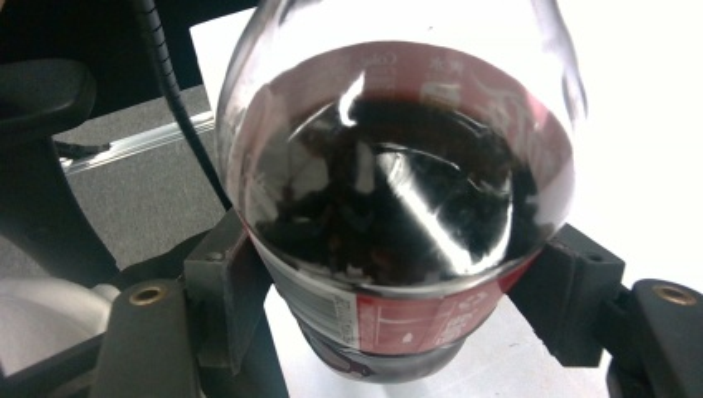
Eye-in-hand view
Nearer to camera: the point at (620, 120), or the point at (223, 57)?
the point at (620, 120)
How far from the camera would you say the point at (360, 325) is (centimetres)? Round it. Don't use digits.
six centimetres
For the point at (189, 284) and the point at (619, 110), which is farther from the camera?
the point at (619, 110)
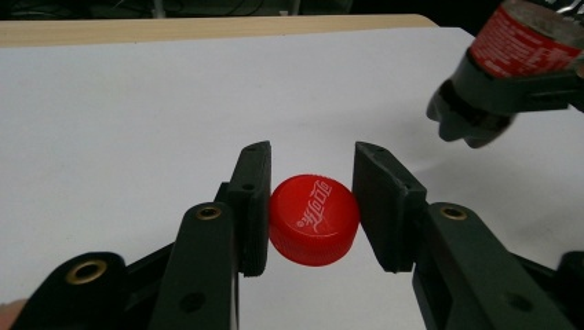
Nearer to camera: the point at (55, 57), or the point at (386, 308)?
the point at (386, 308)
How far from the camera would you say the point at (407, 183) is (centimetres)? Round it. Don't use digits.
eight centimetres
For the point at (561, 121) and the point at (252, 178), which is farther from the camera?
the point at (561, 121)
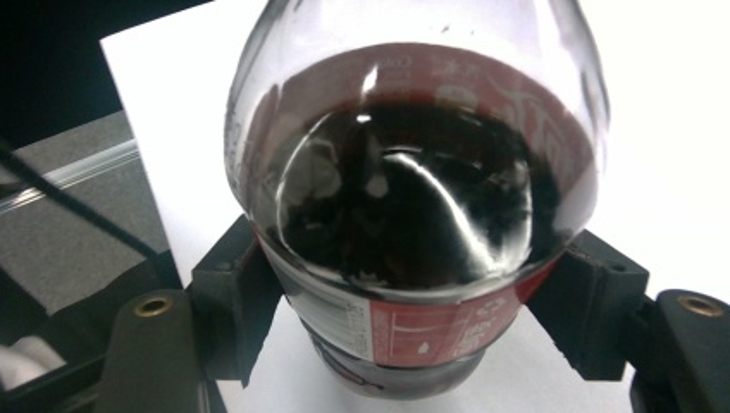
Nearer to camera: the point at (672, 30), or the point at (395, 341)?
the point at (395, 341)
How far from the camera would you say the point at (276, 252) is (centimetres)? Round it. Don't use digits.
six centimetres
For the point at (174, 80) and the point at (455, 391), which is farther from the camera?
the point at (174, 80)
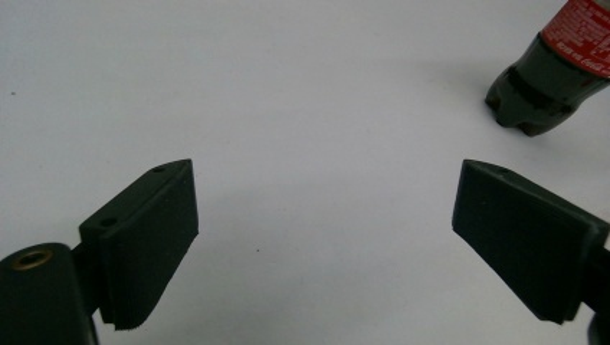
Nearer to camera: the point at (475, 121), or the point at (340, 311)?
the point at (340, 311)
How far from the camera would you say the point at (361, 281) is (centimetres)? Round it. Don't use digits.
sixteen centimetres
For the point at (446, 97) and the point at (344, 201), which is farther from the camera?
the point at (446, 97)
